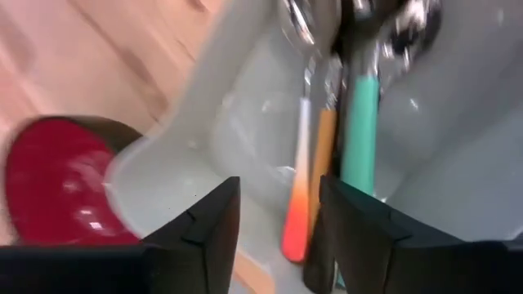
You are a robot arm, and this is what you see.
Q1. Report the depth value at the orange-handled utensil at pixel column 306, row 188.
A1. 0.151 m.

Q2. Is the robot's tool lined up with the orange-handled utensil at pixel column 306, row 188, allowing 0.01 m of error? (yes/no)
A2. No.

